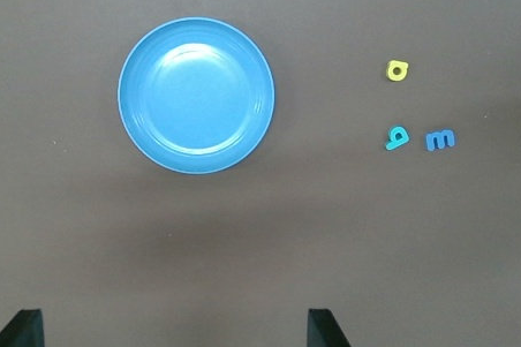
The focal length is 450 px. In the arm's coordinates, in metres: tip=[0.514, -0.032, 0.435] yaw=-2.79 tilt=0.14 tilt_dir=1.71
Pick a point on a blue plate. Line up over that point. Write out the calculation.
Blue plate: pixel (195, 92)
Where the gripper would land: (207, 122)
Gap right in the picture ~ -0.014 m
Gap up in the picture ~ 0.039 m
Picture right, in the arm's axes = (cos(yaw), sin(yaw)) = (cos(-2.79), sin(-2.79)) = (-0.939, -0.344)
Picture up, in the arm's axes = (-sin(yaw), cos(yaw)) = (0.344, -0.939)
Move = gap right * picture right + gap up * picture up = -0.014 * (-0.939, -0.344) + 0.039 * (0.344, -0.939) = (0.027, -0.032) m
Goal = tip + move = (0.514, -0.032) + (0.027, -0.032) = (0.541, -0.064) m
Length of the move = sqrt(0.027**2 + (-0.032)**2) = 0.042 m
Lined up already (within 0.02 m)? 0.042 >= 0.02, so no
